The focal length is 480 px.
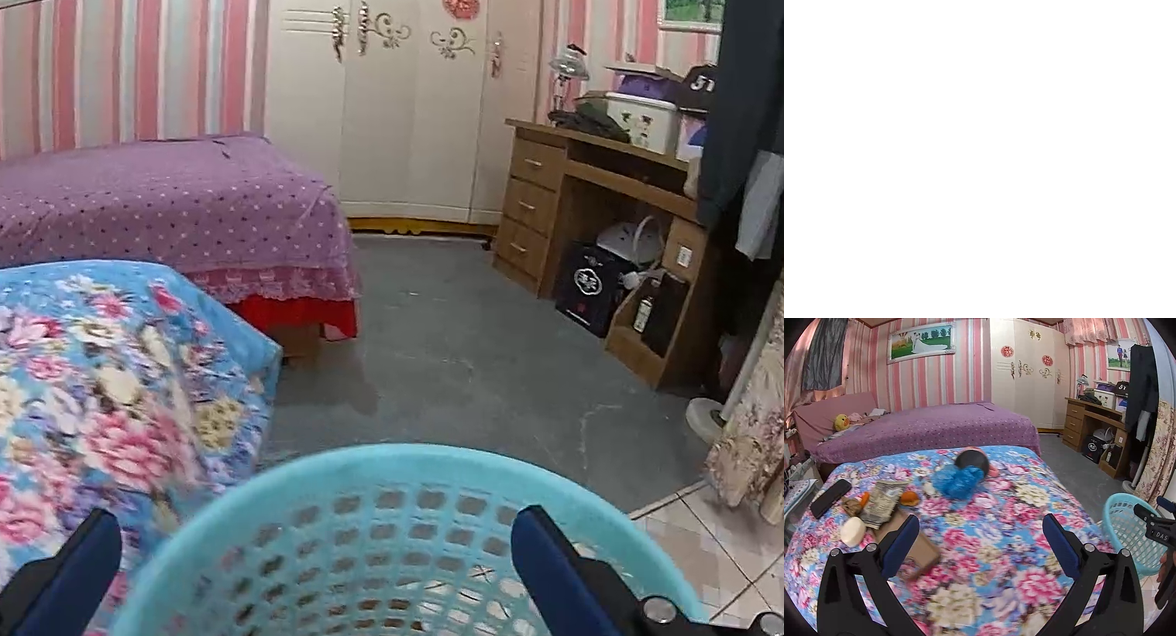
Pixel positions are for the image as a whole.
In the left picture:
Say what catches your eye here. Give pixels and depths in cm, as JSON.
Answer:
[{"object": "blue basket", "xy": [235, 559], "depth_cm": 19.0}]

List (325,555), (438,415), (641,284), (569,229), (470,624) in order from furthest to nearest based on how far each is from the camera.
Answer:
1. (569,229)
2. (641,284)
3. (438,415)
4. (470,624)
5. (325,555)

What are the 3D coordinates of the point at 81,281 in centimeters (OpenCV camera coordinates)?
(-28.1, -4.0, 37.0)

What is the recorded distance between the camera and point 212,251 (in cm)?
96.9

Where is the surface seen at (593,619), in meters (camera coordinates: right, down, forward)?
(0.039, 0.052, 0.068)

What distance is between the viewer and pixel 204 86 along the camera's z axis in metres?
2.488

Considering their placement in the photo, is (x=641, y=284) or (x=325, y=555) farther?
(x=641, y=284)

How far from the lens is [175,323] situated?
388 millimetres

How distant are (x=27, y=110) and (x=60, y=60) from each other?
37.6 centimetres

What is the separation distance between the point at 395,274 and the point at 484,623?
1840 mm

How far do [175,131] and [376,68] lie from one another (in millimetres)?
1256

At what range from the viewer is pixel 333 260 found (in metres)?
1.058

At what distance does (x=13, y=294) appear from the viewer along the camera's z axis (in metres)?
0.337

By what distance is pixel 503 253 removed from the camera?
2281mm

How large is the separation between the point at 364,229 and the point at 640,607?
2.595 m

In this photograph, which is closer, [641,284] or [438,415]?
[438,415]

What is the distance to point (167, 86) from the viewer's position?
2.394 meters

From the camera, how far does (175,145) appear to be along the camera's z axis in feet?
6.034
